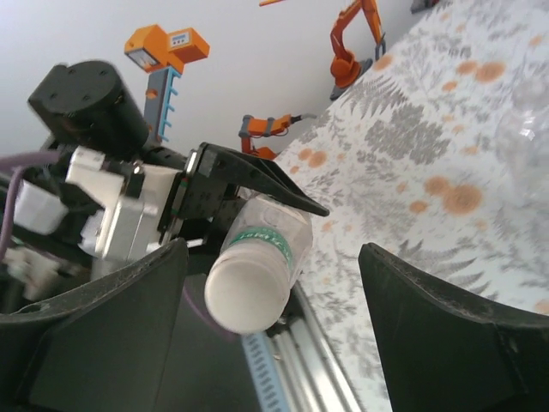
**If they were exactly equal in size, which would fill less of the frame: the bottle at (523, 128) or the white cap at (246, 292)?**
the bottle

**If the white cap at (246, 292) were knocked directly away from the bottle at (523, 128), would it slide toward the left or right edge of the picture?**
left

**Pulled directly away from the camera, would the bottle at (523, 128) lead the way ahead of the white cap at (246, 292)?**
yes

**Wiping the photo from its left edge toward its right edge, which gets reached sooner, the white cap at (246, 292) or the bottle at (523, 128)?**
the white cap

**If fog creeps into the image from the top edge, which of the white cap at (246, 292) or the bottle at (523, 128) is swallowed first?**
the bottle

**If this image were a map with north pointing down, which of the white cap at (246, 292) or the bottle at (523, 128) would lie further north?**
the white cap

